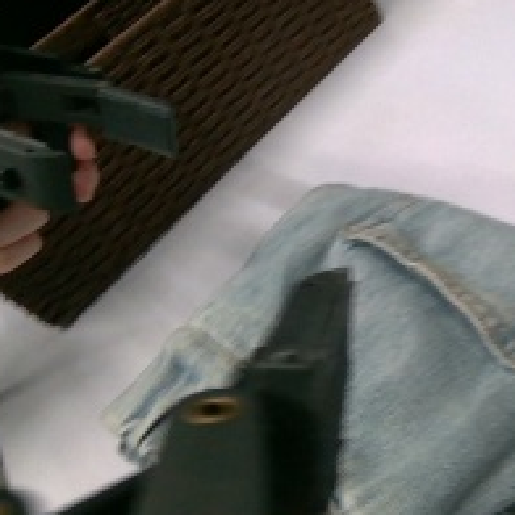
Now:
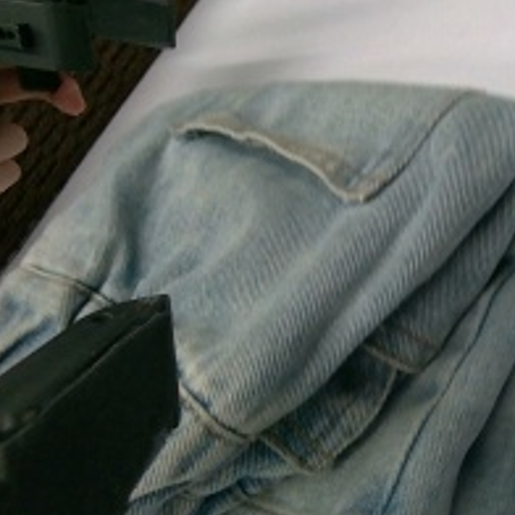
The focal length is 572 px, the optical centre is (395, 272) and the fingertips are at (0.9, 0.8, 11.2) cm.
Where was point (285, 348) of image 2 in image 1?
[435, 504]
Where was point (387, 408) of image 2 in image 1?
out of view
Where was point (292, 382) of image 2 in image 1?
out of view
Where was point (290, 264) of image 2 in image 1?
[441, 410]
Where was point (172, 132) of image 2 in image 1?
[339, 234]
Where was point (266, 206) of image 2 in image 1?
[425, 344]
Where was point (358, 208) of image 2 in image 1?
[513, 377]
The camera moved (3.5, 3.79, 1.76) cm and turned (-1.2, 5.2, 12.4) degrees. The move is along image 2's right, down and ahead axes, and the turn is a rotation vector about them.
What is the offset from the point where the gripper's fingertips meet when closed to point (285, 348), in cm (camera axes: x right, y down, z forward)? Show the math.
Match in image 1: (435, 504)
Lens distortion: small
Without the rotation = (435, 504) rotated by (1.2, -5.2, -12.4) degrees = (430, 481)
Disparity in x = 430 - 285 = 145 px
Pixels from centre = 430 - 395 = 35 px
Depth = (focal length × move right - pixels from centre × move ahead) / disparity = (572 × 3.5 - 35 × 1.76) / 145 = (2002 - 61.6) / 145 = 1940.4 / 145 = 13.4 cm
Right of the camera = (x - centre x) × depth / focal length = (285 - 395) × 13.4 / 572 = -2.6 cm
Down from the camera = (y - centre y) × depth / focal length = (348 - 272) × 13.4 / 572 = 1.8 cm
Offset = (right, down, depth) - fingertips = (-2.6, 1.8, 13.4) - (0.9, 0.8, 11.2) = (-3.5, 1.0, 2.2) cm
Would the fingertips close on that exact spot? no
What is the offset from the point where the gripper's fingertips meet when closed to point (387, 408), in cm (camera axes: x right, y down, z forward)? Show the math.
Match in image 1: out of view, so can't triangulate
Depth by eye ≈ 16.0 cm
Right of the camera = (x - centre x) × depth / focal length = (387 - 395) × 16.0 / 572 = -0.2 cm
Down from the camera = (y - centre y) × depth / focal length = (408 - 272) × 16.0 / 572 = 3.8 cm
Offset = (right, down, depth) - fingertips = (-0.2, 3.8, 16.0) - (0.9, 0.8, 11.2) = (-1.1, 3.0, 4.8) cm
Would the fingertips close on that exact spot? no
